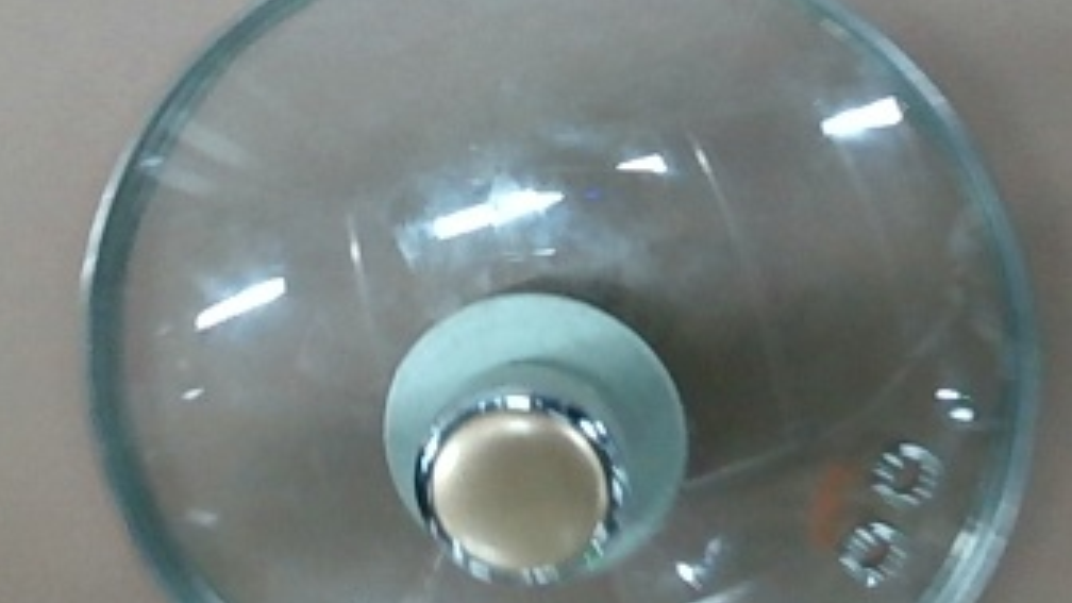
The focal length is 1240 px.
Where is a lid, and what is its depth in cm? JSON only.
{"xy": [563, 330], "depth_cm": 27.6}
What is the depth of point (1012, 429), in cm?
29.7
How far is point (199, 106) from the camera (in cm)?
30.7
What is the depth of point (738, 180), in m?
0.30
